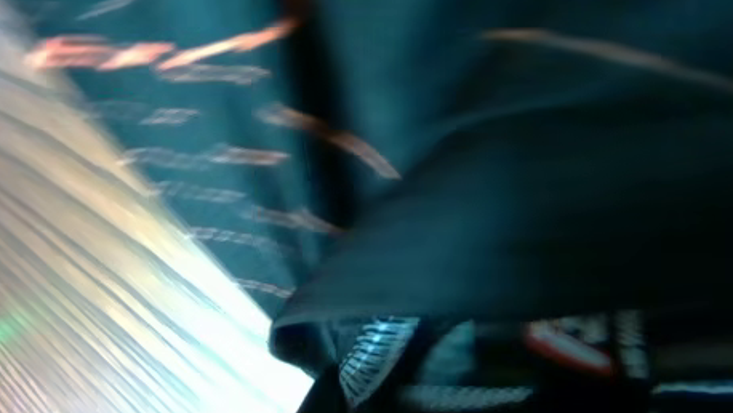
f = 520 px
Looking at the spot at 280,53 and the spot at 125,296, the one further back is the spot at 125,296.
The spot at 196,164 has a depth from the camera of five inches.
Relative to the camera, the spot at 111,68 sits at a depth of five inches.
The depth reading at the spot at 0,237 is seven inches.
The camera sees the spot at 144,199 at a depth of five inches.
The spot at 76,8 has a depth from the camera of five inches.
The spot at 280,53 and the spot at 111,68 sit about two inches from each other.
